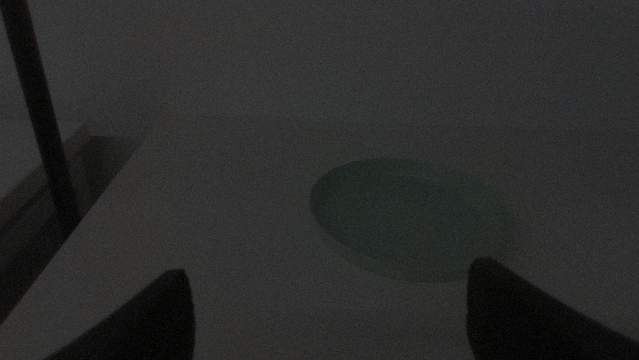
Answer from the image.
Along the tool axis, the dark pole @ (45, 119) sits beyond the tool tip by 26.7 centimetres.
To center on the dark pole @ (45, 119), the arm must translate left.
